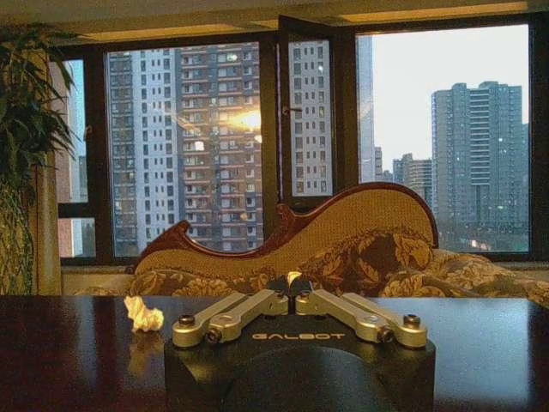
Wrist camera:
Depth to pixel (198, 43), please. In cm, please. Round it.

From the viewpoint of this photo, pixel (198, 43) is 224 cm away.

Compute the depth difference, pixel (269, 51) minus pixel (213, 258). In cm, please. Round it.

The depth of pixel (269, 51) exceeds that of pixel (213, 258) by 58 cm.

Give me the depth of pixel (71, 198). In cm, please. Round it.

The distance from the camera to pixel (71, 198) is 236 cm.

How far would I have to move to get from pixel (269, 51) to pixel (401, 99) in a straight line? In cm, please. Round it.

Measured in 3D, the distance from pixel (269, 51) to pixel (401, 99) is 92 cm.

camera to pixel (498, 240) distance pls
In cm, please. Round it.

Along the camera's viewing axis, pixel (498, 240) is 207 cm out.

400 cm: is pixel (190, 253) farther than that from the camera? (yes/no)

No.

